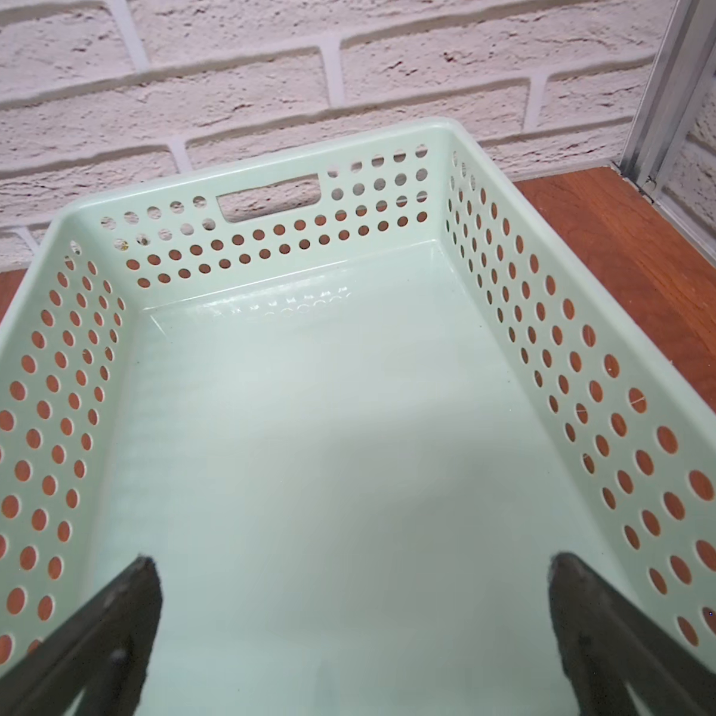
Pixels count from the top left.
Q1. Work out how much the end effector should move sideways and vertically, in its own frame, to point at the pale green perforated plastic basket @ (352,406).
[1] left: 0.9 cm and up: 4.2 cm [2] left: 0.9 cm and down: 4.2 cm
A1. [2] left: 0.9 cm and down: 4.2 cm

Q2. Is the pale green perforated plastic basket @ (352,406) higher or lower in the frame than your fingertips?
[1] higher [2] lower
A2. [1] higher

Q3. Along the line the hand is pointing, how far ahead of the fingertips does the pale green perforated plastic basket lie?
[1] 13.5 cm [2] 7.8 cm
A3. [1] 13.5 cm

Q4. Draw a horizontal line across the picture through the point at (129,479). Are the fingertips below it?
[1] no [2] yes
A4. [2] yes

